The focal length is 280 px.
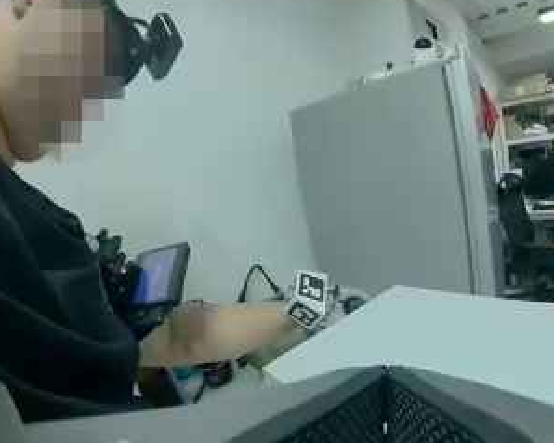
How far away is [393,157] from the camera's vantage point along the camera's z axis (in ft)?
2.105

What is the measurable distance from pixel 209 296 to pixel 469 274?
70.9 cm

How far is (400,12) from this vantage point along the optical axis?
3.409 ft

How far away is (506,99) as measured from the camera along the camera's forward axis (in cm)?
194.8

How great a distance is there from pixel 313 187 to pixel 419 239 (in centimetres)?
35.4

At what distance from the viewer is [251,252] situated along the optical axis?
920 mm

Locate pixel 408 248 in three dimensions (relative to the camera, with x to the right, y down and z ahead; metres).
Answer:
(0.324, 0.069, 0.655)

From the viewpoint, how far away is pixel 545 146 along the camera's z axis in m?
2.018

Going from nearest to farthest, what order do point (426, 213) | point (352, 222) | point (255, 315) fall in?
point (255, 315) < point (426, 213) < point (352, 222)

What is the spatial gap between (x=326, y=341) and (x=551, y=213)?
2.269 metres

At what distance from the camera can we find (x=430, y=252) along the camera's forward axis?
24.00 inches

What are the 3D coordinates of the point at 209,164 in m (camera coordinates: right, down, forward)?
(-0.201, -0.163, 0.871)

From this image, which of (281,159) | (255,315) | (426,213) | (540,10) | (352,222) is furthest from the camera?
(540,10)

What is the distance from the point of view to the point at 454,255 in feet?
1.846

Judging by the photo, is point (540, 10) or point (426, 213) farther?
point (540, 10)

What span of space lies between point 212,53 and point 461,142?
2.601ft

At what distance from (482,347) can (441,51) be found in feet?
5.040

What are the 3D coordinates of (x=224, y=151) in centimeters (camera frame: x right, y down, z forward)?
(-16.4, -20.8, 89.4)

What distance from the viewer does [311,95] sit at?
3.477 ft

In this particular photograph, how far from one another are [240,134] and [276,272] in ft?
1.482

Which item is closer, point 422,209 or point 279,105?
point 422,209

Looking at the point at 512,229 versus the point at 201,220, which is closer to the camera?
the point at 201,220

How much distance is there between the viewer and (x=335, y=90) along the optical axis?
1127mm
